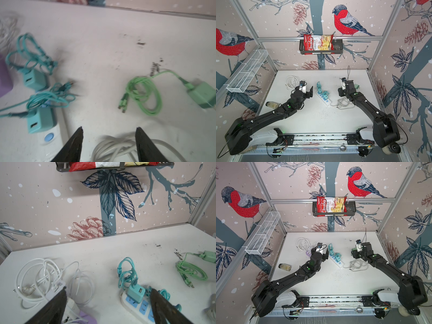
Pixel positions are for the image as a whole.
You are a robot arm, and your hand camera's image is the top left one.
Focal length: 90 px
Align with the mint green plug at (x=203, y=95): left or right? right
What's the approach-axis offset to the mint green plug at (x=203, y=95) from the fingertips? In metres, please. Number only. 0.106
